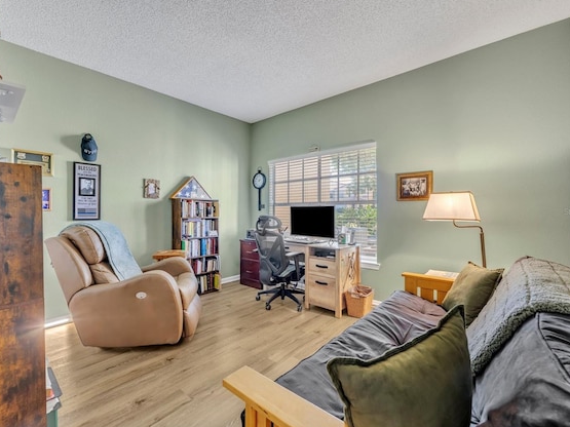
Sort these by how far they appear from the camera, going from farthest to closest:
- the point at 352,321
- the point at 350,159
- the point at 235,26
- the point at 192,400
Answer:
the point at 350,159 > the point at 352,321 > the point at 235,26 > the point at 192,400

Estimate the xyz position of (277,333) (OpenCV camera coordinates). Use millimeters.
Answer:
(-75, 1123, 2515)

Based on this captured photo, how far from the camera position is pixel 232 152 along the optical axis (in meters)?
4.43

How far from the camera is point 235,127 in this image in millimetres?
4474

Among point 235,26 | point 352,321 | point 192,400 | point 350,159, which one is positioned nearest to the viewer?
point 192,400

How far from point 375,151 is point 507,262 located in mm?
1712

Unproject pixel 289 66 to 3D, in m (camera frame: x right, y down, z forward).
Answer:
(0.04, -1.58, 2.85)

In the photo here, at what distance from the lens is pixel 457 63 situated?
2.75m

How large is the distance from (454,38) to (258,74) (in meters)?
1.91

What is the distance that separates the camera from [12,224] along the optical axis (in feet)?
2.78

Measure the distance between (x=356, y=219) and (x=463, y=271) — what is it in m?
1.69

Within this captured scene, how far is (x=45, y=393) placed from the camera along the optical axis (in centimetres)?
92

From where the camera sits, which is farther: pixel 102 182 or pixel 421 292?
pixel 102 182

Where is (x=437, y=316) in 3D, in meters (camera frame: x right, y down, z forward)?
(0.97, 0.66, 1.77)

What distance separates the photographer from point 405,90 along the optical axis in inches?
121

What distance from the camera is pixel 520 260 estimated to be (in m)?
1.59

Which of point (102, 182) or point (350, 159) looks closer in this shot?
point (102, 182)

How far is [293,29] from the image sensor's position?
228 cm

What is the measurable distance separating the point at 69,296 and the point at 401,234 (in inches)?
128

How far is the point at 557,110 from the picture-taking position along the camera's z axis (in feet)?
7.62

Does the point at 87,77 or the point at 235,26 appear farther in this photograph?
the point at 87,77

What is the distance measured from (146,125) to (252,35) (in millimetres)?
1858

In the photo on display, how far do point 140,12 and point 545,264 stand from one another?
3087 mm
